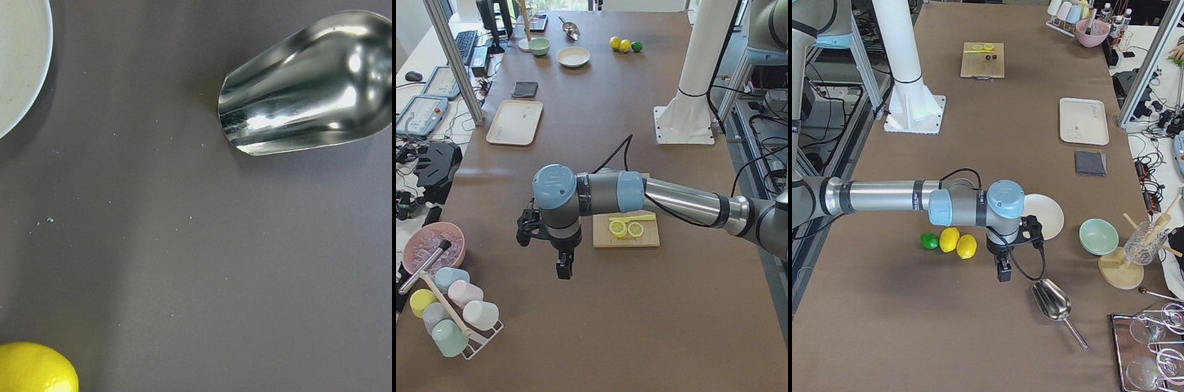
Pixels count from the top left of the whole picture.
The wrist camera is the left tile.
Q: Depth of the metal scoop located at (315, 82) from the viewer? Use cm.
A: About 29.9 cm
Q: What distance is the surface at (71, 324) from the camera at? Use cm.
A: About 32.5 cm
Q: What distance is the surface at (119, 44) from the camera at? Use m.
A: About 0.315 m
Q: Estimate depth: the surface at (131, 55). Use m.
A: About 0.316 m
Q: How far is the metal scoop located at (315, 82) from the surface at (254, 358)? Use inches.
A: About 9.4 in
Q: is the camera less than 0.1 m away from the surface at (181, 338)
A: No
